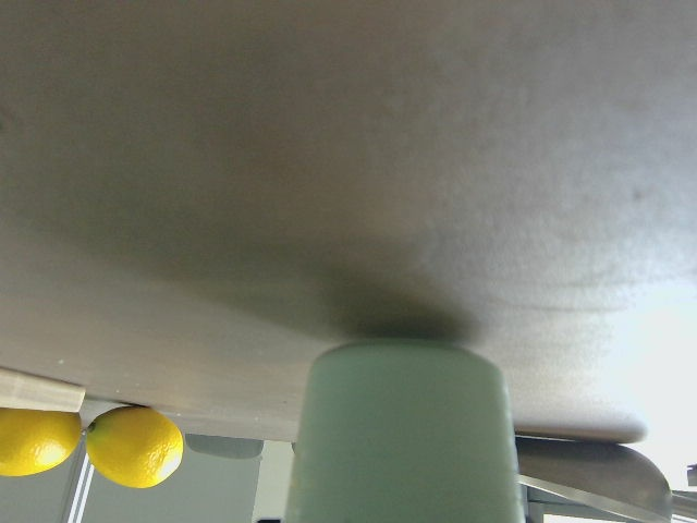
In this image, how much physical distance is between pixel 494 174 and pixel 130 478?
17.67 inches

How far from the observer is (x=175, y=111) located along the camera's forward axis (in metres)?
0.060

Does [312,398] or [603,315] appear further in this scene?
[312,398]

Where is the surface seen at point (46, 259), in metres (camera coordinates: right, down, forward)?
(-0.068, 0.000, 0.113)

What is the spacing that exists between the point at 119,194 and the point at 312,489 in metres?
0.079

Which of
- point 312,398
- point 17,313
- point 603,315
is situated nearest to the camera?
point 603,315

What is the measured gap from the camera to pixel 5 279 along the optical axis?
130mm

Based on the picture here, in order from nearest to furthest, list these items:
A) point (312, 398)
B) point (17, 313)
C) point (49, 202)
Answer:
point (49, 202) → point (312, 398) → point (17, 313)

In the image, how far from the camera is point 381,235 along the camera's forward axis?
3.40 inches

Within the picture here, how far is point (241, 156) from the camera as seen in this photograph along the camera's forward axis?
0.068 meters

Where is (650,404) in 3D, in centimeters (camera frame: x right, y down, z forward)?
(13.0, 6.2, 21.7)

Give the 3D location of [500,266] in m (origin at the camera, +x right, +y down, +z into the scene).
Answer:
(0.028, 0.001, 0.094)

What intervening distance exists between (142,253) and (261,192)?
42 millimetres

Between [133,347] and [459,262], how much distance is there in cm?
15.3

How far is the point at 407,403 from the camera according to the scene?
0.119 metres

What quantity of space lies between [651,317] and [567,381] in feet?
0.265

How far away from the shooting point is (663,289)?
9.7cm

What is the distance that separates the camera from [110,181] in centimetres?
7.8

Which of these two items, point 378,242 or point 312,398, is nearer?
point 378,242

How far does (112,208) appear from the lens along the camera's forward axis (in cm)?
8.7

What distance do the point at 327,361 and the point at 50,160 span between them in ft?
0.275

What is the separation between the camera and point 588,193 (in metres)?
0.068

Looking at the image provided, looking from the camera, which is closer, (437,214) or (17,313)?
(437,214)
